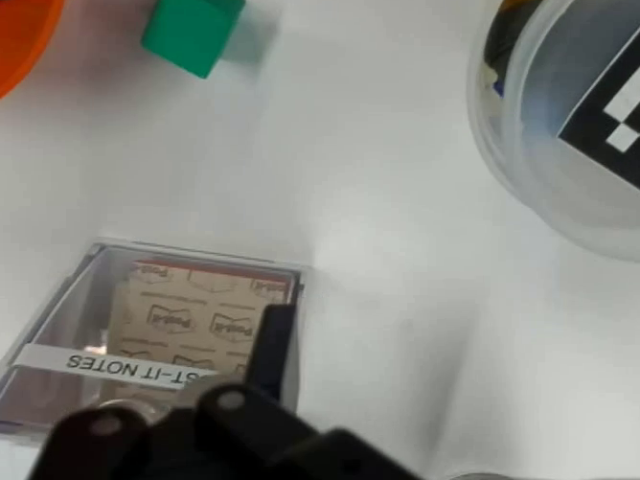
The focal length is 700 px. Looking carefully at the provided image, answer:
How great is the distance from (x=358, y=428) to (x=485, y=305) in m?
0.12

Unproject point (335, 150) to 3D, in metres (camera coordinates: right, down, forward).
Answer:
(0.008, -0.043, 0.334)

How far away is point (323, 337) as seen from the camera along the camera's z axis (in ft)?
1.30

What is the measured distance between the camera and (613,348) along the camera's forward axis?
381mm

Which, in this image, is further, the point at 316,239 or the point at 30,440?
the point at 316,239

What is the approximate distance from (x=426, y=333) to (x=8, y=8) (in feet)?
0.84

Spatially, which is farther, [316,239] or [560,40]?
[316,239]

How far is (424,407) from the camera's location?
1.366 feet

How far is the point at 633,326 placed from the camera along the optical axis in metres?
0.37

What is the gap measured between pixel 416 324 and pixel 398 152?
10.4 cm

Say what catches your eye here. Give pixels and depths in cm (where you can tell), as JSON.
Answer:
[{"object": "green block", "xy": [194, 20], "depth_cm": 27.9}, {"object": "clear round tub", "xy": [496, 134]}, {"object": "clear-topped Post-it box", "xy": [171, 316]}]

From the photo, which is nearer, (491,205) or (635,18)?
(635,18)

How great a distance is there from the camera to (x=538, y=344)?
38.5cm

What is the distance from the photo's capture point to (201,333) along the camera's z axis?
0.36 meters

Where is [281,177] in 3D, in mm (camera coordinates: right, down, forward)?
(-19, -31, 345)

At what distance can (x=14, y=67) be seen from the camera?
0.26 metres

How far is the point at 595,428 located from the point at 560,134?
0.789 feet

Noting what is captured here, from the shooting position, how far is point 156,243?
374 millimetres
